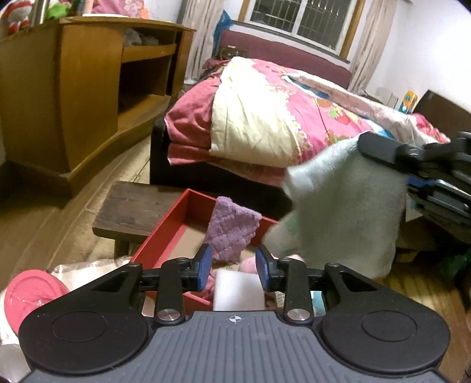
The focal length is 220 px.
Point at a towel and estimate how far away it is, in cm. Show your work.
Pixel: (232, 225)
Endpoints: (221, 260), (239, 205)
Apparent span = sqrt((239 - 221)**2 + (260 - 205)**2) = 58 px
Physical span ~ 9.4 cm
Depth = focal length * physical span / apparent span = 220 * 9.4 / 58 = 35.7 cm
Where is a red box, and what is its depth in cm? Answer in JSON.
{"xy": [188, 217], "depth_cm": 41.2}
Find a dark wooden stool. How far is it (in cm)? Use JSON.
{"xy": [131, 210], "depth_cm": 41.3}
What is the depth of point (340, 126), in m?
0.460
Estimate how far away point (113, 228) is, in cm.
36.8
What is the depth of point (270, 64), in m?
1.121
